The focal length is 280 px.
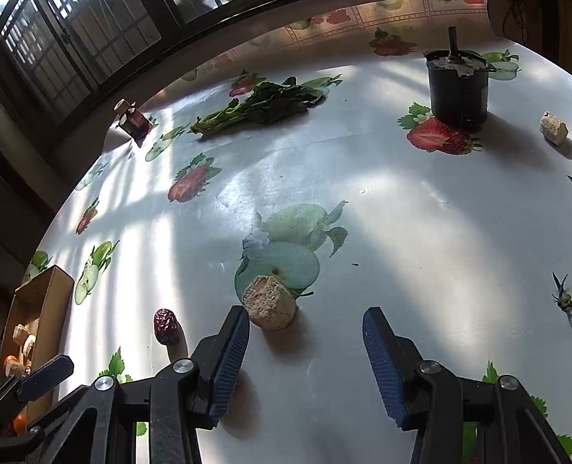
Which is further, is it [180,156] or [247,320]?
[180,156]

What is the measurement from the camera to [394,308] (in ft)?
0.456

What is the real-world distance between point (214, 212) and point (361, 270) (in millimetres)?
146

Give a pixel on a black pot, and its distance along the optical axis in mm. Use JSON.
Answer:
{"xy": [459, 90], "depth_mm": 177}

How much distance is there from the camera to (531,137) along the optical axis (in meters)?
0.165

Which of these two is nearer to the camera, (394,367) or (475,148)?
(394,367)

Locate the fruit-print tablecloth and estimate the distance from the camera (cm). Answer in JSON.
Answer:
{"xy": [422, 222], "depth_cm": 16.4}

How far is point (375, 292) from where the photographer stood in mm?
149

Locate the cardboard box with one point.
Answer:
[36,313]

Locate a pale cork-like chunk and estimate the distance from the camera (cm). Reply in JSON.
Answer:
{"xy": [270, 302], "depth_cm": 14.8}

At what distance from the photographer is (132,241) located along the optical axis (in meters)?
0.282

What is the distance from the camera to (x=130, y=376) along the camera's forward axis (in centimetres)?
17.5

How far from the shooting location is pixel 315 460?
4.10 inches

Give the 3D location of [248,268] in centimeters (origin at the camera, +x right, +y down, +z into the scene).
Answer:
(-2.6, 2.6, 19.5)

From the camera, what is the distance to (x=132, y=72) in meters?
1.169

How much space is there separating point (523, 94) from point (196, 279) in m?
0.377

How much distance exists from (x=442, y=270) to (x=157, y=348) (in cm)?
20.3

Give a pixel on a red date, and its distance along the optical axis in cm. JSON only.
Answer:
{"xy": [166, 325], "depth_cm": 17.3}

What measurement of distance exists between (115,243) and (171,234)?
0.356 ft

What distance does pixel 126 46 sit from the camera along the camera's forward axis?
45.32 inches

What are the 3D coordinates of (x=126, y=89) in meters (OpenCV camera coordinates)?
(-0.842, -0.746, 1.148)
